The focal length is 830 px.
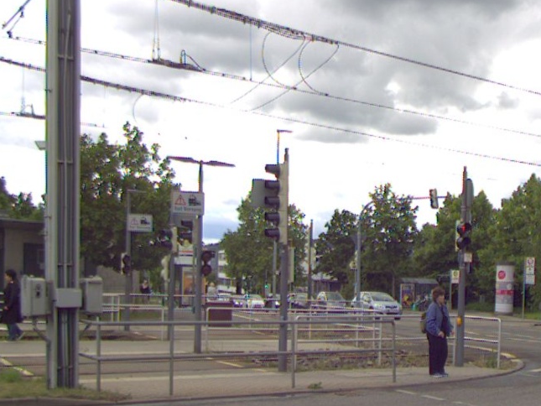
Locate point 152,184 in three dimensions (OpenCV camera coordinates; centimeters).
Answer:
(-441, -62, 3189)

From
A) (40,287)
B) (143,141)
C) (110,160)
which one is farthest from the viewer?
(143,141)

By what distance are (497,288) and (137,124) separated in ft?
128

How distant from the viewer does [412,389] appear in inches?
462

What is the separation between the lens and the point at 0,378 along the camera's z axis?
39.8 feet

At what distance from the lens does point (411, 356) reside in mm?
16877

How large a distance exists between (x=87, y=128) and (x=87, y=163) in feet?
4.92

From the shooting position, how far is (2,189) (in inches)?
2468

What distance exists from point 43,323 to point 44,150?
2247mm

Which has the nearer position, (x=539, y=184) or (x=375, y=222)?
(x=539, y=184)

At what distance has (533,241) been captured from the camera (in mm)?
61482

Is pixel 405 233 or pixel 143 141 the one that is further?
pixel 405 233

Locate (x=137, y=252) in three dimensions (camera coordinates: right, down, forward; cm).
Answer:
(-518, 189, 3310)

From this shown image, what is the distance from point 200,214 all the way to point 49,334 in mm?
7539

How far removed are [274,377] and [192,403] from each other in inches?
109

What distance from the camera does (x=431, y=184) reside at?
4166cm

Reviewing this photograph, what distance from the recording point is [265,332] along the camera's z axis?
76.7 ft

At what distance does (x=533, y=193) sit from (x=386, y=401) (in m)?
54.3

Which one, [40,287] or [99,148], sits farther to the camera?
[99,148]

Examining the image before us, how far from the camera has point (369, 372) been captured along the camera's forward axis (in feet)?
45.1

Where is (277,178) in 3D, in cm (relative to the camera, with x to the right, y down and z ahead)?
(14, -42, 1506)

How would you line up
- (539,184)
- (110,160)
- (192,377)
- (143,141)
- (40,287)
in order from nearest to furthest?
(40,287), (192,377), (110,160), (143,141), (539,184)

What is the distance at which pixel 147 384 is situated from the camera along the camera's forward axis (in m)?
11.7
